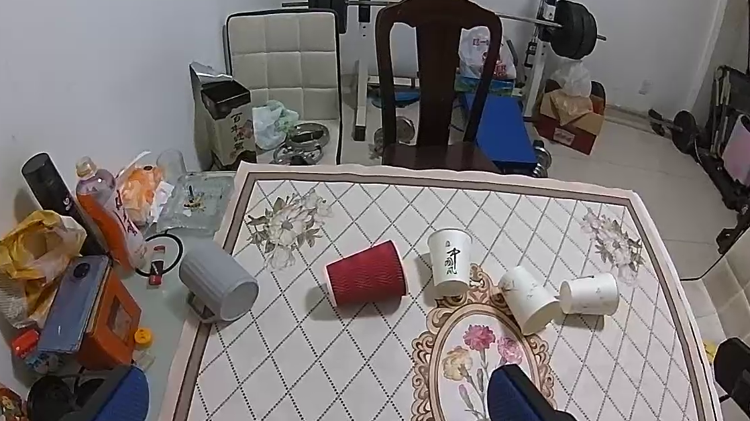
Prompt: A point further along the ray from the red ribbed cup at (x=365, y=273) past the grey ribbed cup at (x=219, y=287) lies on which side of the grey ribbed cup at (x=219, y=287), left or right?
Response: left

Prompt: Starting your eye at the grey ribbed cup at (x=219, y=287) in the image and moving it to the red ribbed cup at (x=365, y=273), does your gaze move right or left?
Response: right

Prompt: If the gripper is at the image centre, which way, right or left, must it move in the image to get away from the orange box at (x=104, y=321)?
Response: right

